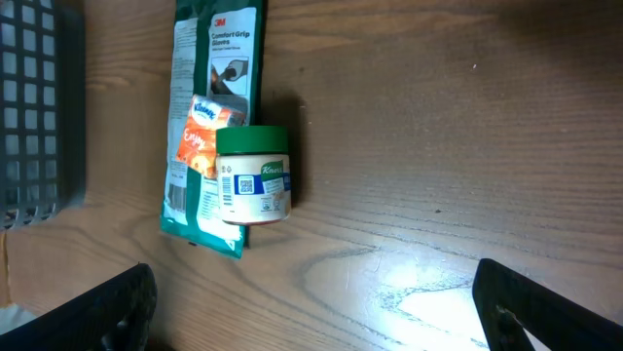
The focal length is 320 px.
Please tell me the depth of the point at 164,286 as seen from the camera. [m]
0.430 m.
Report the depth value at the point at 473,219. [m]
0.234 m.
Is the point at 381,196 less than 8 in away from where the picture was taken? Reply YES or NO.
NO
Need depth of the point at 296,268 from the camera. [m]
I'd estimate 0.317 m.
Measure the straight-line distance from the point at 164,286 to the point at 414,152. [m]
0.373 m or so.
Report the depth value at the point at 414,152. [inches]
The depth is 10.0 in.
